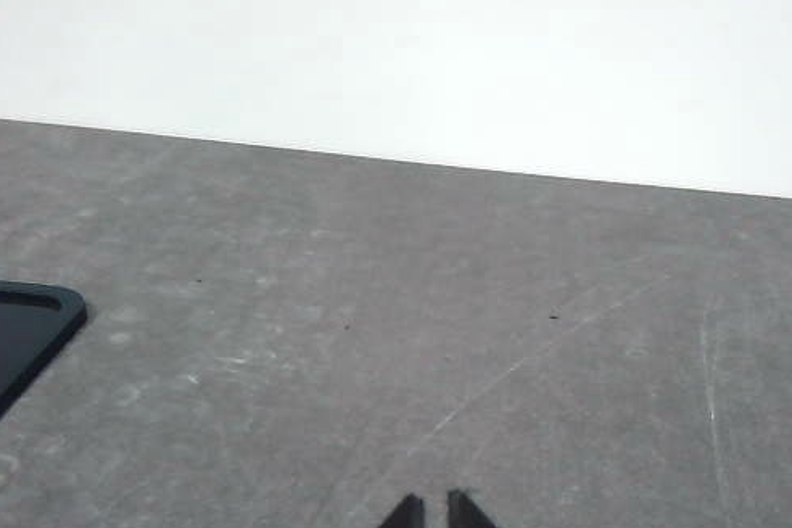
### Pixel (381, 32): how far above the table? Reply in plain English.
It's 11.5 centimetres up.

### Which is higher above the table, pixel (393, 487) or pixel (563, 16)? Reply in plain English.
Pixel (563, 16) is higher.

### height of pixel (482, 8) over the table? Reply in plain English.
It's 14.3 centimetres up.

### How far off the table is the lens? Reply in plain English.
It's 21.7 centimetres up.

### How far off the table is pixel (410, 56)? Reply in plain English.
Its height is 9.8 centimetres.

